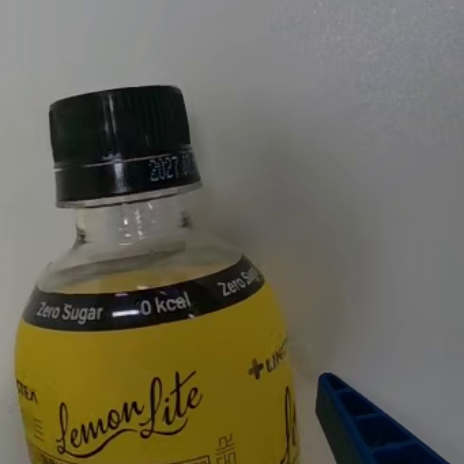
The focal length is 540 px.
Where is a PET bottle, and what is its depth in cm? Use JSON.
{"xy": [162, 459], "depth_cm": 9.6}
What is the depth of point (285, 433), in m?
0.107
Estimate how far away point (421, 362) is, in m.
0.131
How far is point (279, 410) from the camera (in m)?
0.105
